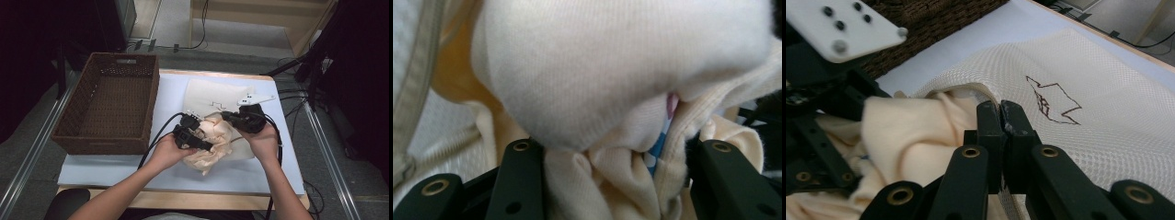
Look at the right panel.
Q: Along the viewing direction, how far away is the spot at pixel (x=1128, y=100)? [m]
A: About 0.280 m
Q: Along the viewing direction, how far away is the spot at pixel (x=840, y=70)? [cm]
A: About 11.6 cm
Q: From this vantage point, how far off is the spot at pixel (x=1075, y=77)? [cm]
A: About 30.7 cm
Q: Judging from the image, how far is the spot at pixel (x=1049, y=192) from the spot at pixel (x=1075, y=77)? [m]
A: About 0.284 m
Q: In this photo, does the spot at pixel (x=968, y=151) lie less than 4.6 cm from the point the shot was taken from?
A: No
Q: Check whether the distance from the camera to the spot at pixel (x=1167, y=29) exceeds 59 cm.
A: Yes
